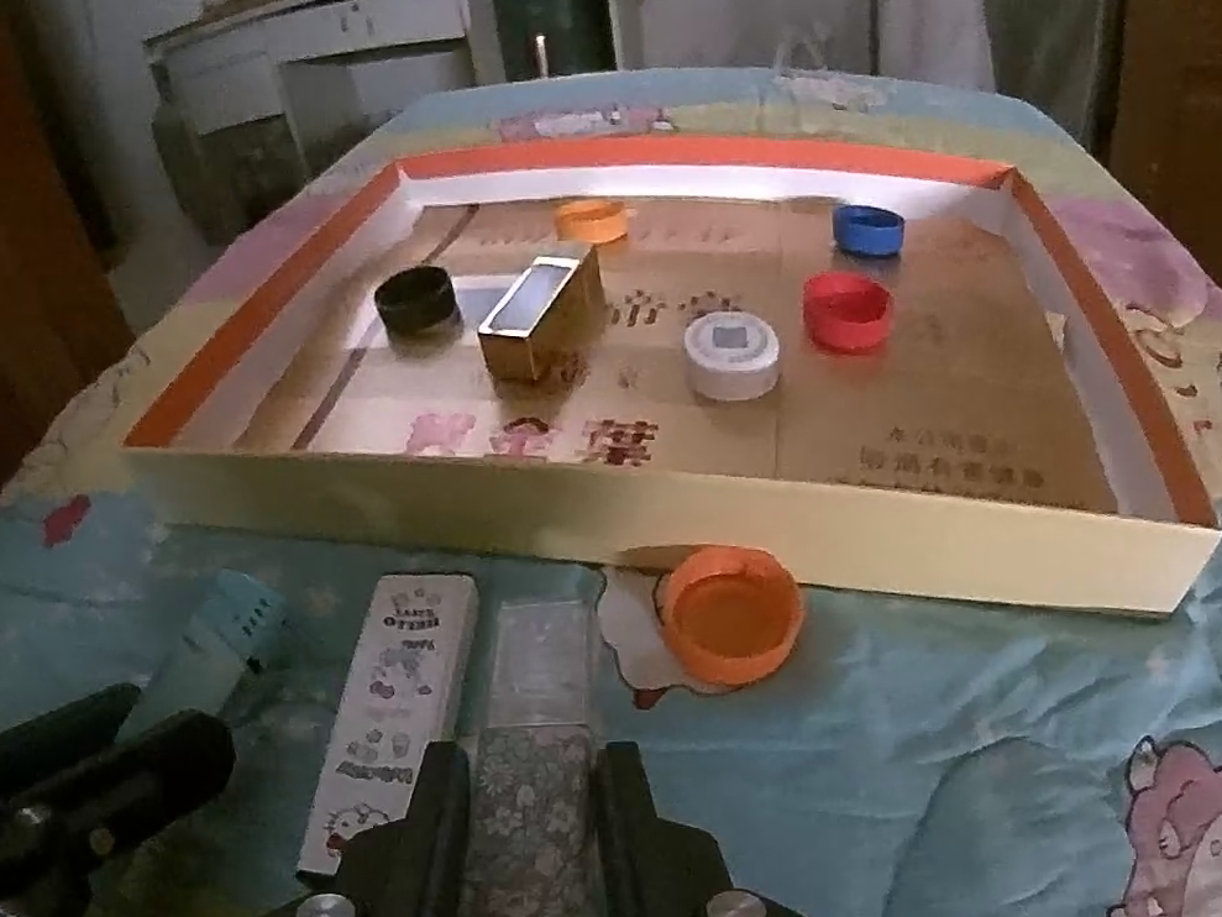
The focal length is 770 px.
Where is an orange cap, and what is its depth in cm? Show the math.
Position in the image: (732, 614)
Opposite edges: (657, 617), (803, 617)
Size in pixels = 803 - 657 = 146 px
True size ≈ 3.2 cm
Depth = focal length × true size / size in pixels = 770 × 3.2 / 146 = 16.9 cm
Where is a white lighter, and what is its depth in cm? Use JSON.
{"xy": [386, 723], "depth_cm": 15.7}
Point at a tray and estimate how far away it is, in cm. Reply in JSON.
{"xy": [491, 513], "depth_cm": 18.2}
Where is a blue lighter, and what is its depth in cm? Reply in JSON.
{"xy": [231, 630], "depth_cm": 15.8}
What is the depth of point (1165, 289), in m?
0.24
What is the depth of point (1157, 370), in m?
0.21
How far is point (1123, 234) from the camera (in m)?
0.28
